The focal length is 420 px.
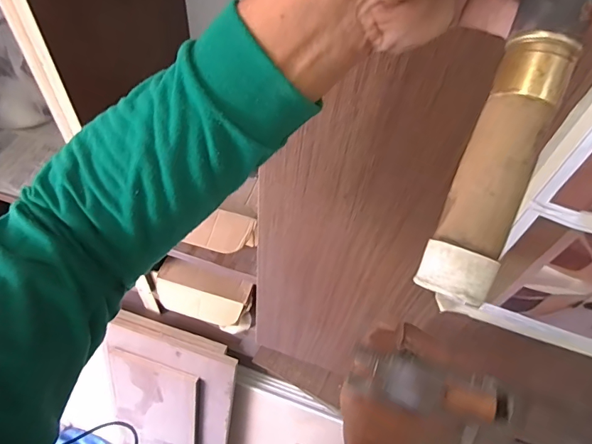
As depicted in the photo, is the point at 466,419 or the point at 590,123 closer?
the point at 590,123

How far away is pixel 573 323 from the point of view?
51.2 cm

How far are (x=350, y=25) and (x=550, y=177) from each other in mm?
258

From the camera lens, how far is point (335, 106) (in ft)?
1.27

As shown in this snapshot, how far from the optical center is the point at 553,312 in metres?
0.51

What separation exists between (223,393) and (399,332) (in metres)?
0.77

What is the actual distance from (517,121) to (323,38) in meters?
0.10

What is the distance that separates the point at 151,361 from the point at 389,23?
3.092 feet

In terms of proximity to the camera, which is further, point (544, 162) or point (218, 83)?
point (544, 162)

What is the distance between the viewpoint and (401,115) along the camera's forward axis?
1.232ft

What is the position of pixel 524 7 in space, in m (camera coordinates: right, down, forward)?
(0.109, -0.103, 0.217)

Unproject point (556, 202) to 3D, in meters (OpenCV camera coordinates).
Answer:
(0.229, -0.016, 0.394)

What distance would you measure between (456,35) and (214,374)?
875 mm

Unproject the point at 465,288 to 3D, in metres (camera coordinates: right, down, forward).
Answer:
(0.078, 0.031, 0.202)

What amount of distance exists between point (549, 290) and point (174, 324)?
784 mm

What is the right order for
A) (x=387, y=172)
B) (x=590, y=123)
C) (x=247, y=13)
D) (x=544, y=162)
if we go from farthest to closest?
(x=387, y=172) > (x=544, y=162) > (x=590, y=123) > (x=247, y=13)

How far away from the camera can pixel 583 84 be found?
315mm

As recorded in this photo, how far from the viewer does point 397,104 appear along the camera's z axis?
1.211 ft

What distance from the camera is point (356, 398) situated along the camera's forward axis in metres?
0.34

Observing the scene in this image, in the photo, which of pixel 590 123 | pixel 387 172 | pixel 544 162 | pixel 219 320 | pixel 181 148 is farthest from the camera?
pixel 219 320

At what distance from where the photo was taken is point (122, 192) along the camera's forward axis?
25.7 cm

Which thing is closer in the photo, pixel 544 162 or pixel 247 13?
pixel 247 13

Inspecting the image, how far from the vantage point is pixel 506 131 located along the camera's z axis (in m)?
0.20
